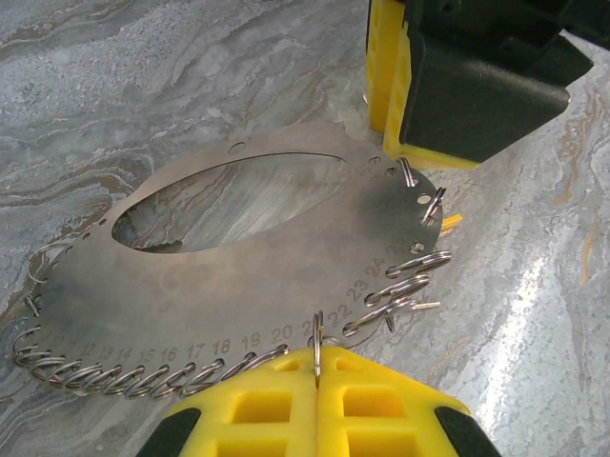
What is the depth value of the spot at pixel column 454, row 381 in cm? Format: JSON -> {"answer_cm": 15.8}
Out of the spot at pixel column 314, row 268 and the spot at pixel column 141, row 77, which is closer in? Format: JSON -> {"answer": "spot at pixel column 314, row 268"}
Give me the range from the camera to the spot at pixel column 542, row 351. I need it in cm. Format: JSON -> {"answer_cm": 16.1}
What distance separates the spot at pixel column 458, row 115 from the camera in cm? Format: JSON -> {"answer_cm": 12.5}
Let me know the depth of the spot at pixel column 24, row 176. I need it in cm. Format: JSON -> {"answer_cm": 19.7}
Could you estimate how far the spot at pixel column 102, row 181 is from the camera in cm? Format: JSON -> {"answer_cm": 19.5}
